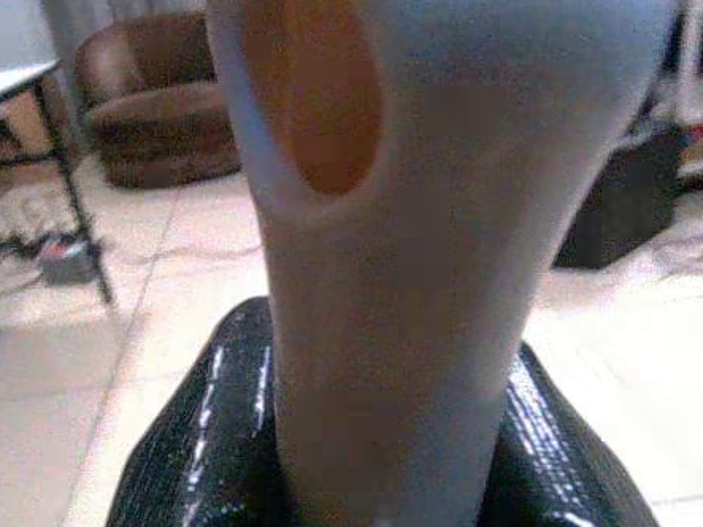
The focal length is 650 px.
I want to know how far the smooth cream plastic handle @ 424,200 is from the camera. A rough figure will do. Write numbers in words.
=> five centimetres
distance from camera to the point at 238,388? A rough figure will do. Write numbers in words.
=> six centimetres
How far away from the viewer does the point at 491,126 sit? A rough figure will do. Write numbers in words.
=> five centimetres
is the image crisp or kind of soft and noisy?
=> soft and noisy
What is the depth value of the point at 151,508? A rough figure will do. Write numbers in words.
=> six centimetres
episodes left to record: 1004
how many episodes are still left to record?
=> 1004 episodes
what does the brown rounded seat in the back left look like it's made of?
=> leather or faux leather
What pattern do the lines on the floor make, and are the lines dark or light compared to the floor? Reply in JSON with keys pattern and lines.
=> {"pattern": "tile grid", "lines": "dark"}
